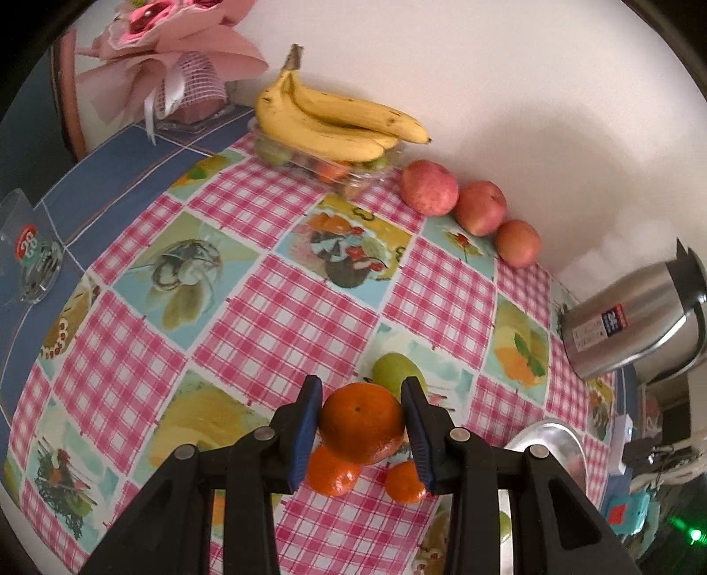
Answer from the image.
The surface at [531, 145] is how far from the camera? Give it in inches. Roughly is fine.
~10 in
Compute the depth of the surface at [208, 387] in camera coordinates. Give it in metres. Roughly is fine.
~0.18 m
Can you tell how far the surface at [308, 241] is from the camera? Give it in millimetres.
~265 mm
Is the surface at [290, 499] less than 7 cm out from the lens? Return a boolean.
false
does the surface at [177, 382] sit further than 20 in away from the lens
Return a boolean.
false
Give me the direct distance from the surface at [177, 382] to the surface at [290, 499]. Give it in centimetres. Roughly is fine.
~13 cm
